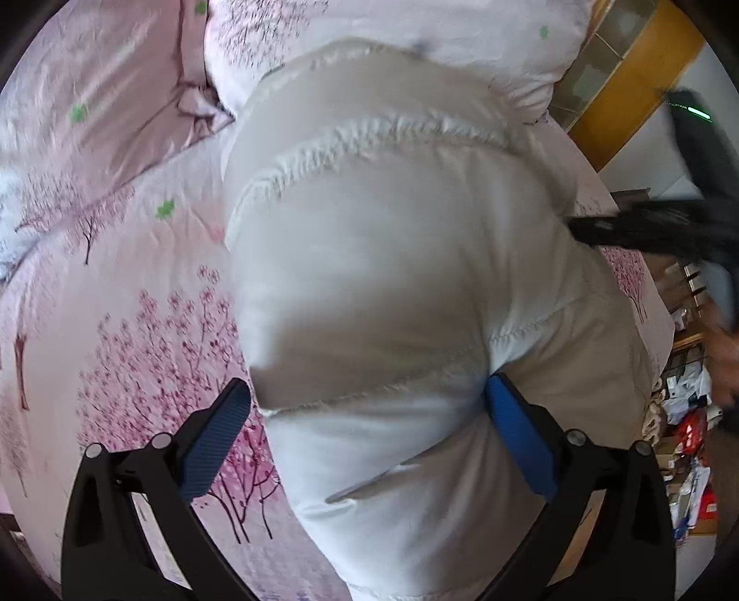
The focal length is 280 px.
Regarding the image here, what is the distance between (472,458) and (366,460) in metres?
0.040

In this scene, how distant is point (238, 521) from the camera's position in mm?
137

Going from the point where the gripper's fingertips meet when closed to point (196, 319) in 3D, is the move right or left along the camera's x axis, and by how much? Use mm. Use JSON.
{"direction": "left", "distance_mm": 125}

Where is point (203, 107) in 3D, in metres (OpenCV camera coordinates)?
(-0.176, -0.210, 0.211)

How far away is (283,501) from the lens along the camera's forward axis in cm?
15.0

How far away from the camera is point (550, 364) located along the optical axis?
103 mm

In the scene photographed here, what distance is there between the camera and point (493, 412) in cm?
9.7

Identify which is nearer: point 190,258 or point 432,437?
point 432,437

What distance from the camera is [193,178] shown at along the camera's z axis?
218 mm

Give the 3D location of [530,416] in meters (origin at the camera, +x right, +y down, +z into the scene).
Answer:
(0.052, 0.036, 0.074)

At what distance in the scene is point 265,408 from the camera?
9.7 centimetres

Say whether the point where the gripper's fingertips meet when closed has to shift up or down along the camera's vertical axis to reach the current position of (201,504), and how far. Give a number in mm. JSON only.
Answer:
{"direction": "down", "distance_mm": 106}

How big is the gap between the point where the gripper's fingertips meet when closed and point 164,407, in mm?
152

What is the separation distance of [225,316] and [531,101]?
1.590 ft

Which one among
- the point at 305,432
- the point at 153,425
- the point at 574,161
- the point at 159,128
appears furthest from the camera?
the point at 574,161

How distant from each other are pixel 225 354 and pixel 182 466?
0.424ft

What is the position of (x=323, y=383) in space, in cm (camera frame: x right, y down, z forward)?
(-1.5, 2.6, 9.1)

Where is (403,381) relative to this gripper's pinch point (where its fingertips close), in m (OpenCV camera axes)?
(0.012, -0.009, -0.039)

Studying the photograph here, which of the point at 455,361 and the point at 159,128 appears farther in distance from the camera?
the point at 159,128

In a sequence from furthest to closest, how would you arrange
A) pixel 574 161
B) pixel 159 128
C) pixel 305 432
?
pixel 574 161
pixel 159 128
pixel 305 432

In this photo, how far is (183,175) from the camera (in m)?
0.218

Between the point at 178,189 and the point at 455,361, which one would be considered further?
the point at 178,189

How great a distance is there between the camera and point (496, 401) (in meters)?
0.095

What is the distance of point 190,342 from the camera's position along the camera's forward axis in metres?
0.174

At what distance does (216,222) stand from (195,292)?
64 mm

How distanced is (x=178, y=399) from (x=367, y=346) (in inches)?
6.26
